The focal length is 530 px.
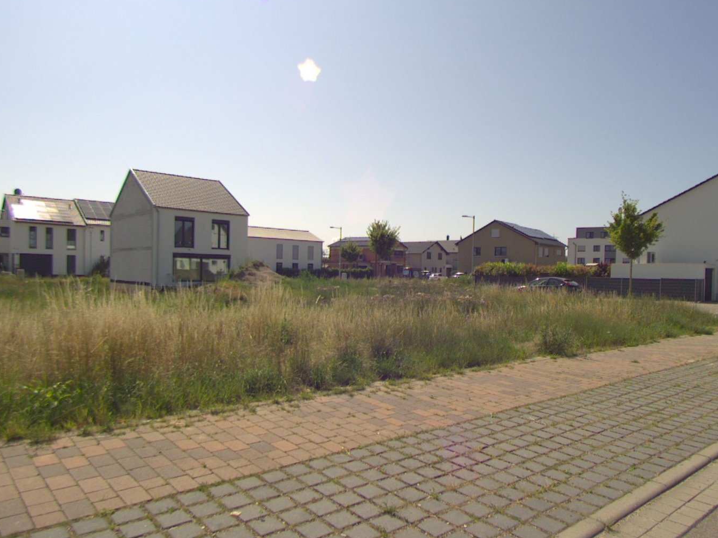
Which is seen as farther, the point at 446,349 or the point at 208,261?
the point at 208,261

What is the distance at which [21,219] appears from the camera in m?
56.6

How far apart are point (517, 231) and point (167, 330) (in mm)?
75875

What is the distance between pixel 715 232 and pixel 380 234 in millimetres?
23716

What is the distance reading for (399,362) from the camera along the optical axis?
7533 mm

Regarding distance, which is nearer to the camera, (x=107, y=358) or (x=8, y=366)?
(x=8, y=366)

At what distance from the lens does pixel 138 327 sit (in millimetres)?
5963

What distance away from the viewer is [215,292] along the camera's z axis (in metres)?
29.0

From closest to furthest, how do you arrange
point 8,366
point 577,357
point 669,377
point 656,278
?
point 8,366
point 669,377
point 577,357
point 656,278

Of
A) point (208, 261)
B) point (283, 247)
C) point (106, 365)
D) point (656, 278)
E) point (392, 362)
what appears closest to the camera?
point (106, 365)

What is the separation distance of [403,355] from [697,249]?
37.4 metres

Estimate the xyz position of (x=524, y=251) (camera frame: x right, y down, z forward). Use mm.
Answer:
(24167, -2394, 76981)

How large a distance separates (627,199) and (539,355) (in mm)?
22420

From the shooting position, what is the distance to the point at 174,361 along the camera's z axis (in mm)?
5855

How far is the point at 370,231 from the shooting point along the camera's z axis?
4337cm

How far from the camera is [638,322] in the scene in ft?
43.8

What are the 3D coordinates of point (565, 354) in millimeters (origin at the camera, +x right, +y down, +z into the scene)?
(3798, 1503, 9620)

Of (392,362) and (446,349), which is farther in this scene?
(446,349)

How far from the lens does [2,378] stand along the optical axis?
4.84m

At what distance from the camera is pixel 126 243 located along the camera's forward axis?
46.3 m

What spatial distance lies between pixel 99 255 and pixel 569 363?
62.8m

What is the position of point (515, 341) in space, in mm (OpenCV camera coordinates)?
(3266, 1471, 10975)

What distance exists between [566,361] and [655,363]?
155 centimetres
